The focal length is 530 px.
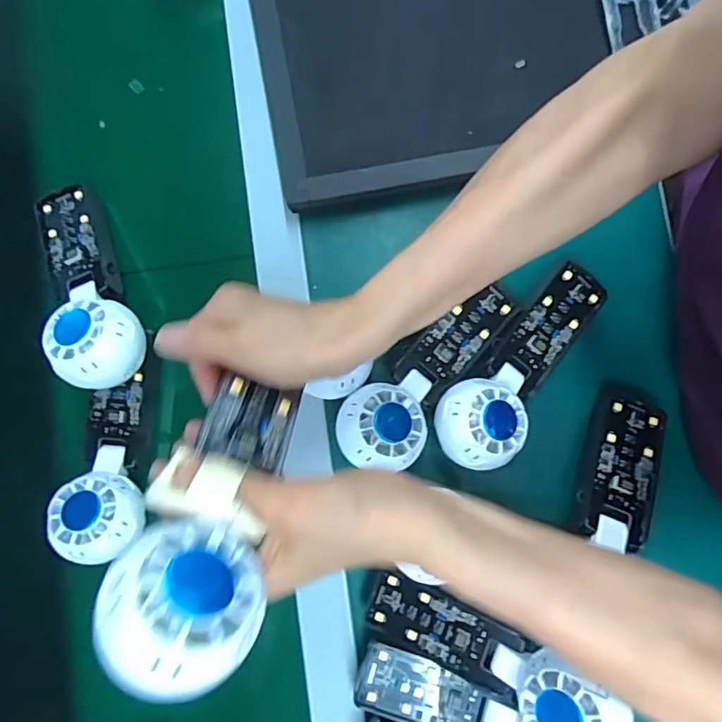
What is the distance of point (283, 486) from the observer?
0.233 meters

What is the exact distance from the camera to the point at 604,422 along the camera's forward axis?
38.8 cm

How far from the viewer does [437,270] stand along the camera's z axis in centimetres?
27.9

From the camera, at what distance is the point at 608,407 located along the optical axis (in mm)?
391

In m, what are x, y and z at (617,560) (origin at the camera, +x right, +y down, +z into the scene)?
(0.127, 0.099, 0.264)

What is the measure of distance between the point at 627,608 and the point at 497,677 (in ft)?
0.454

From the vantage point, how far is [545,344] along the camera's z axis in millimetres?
392

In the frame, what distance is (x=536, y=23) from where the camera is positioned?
1.436ft

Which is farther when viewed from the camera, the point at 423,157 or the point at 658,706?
the point at 423,157

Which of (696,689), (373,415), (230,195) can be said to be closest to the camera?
(696,689)

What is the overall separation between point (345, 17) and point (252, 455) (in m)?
0.379

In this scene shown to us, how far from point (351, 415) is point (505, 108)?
0.278 meters

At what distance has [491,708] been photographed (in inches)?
14.67

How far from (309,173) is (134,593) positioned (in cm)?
32.1

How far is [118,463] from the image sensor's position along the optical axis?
398 mm

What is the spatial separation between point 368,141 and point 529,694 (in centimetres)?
40.0

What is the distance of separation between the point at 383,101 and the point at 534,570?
0.368m

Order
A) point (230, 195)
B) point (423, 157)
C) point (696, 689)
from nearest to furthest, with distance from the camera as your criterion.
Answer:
point (696, 689), point (423, 157), point (230, 195)

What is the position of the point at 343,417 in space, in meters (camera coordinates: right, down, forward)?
(-0.012, 0.039, 0.366)

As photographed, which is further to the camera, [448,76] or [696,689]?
[448,76]

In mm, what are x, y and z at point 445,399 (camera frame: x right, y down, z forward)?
(60, 27, 376)

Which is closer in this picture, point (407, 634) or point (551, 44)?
point (407, 634)

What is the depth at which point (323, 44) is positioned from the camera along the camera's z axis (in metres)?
0.436
